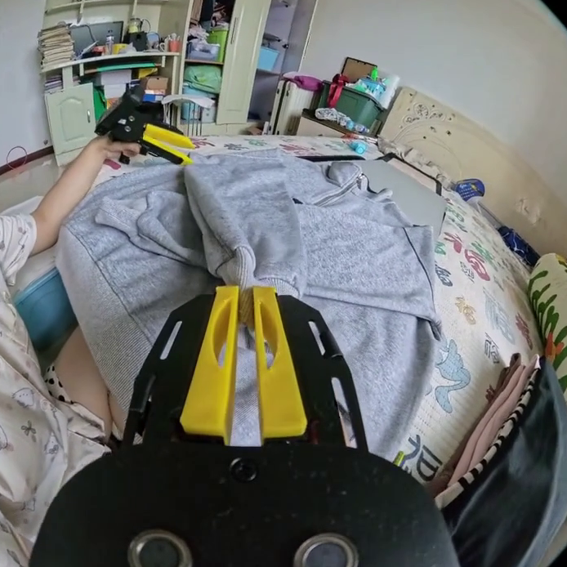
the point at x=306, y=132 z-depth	2.16 m
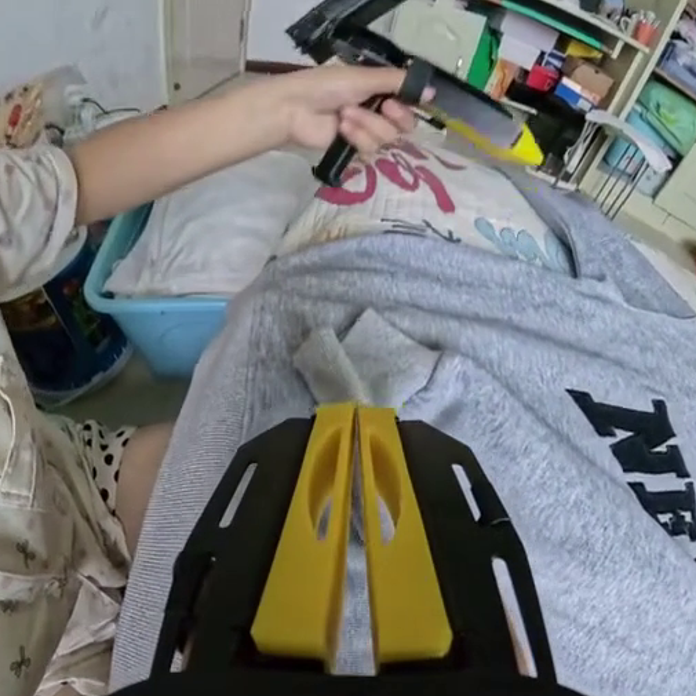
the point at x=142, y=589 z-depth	0.20 m
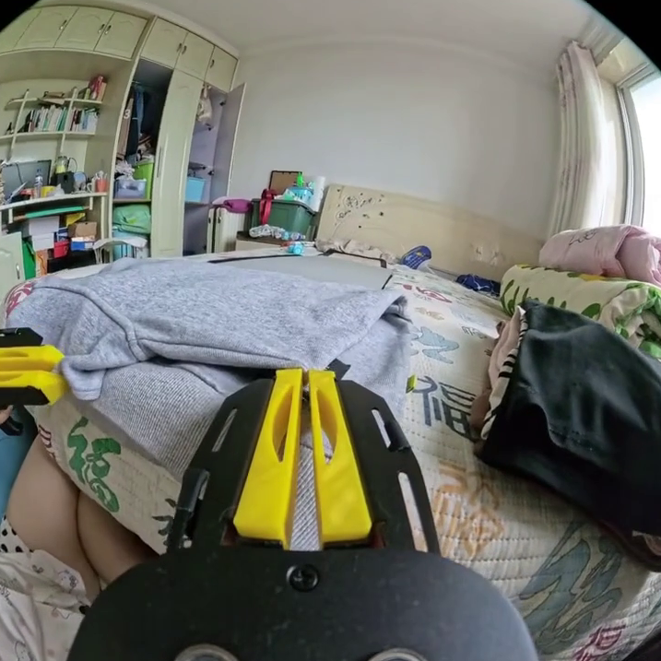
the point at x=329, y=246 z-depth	2.39 m
